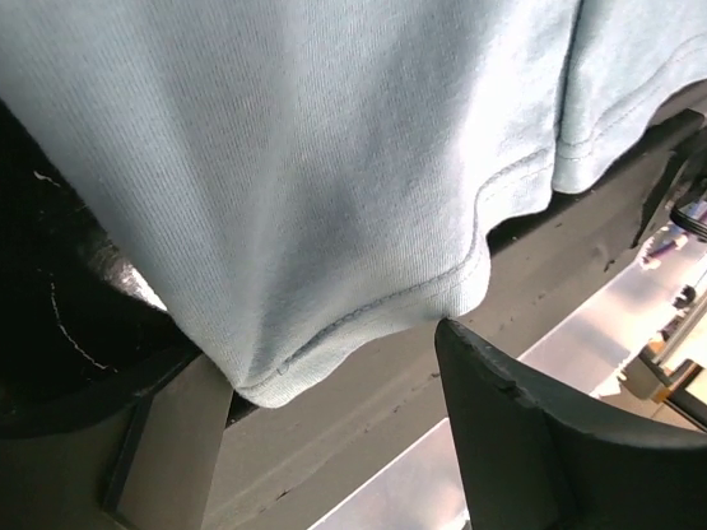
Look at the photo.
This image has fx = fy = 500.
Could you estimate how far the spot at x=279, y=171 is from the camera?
9.6 cm
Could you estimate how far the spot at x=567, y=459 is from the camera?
6.7 cm
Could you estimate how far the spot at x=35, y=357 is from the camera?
9.0 cm
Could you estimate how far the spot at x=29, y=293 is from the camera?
8.3 cm
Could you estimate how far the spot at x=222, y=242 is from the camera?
9.2 cm
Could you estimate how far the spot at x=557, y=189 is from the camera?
18.2 cm
